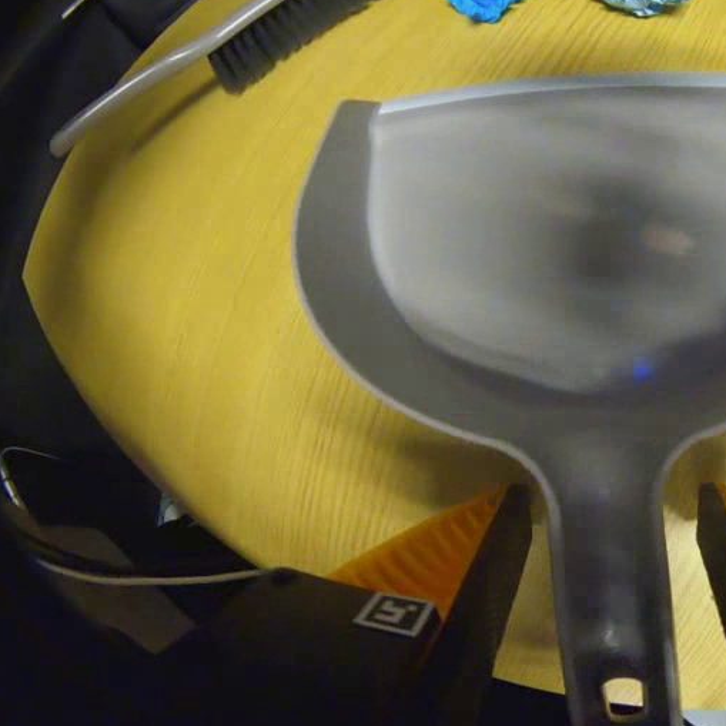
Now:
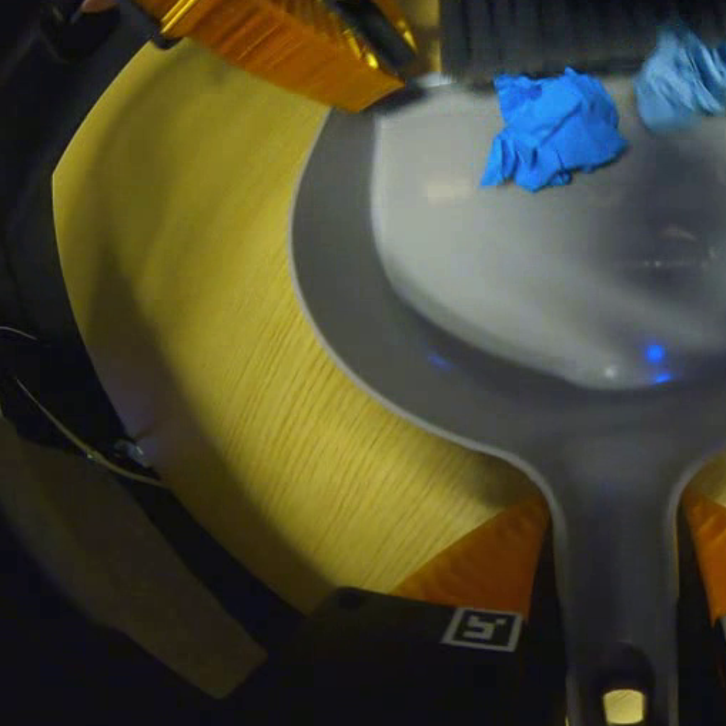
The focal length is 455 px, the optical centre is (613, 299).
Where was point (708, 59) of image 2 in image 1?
moved
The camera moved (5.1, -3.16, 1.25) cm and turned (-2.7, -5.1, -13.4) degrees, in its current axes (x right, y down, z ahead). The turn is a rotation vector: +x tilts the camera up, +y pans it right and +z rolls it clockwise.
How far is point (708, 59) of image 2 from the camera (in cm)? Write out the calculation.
In image 1: it moved, so can't triangulate
Estimated depth ≈ 13.7 cm
